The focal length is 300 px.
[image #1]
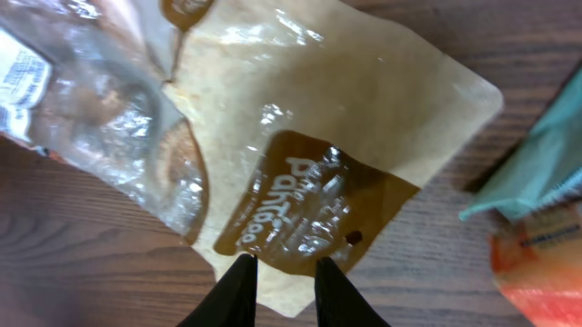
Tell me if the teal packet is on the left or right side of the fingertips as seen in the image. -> right
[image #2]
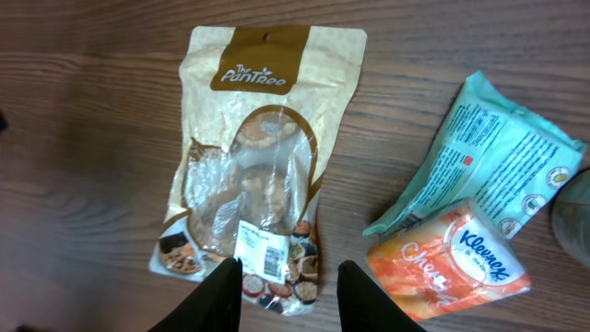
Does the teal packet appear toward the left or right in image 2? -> right
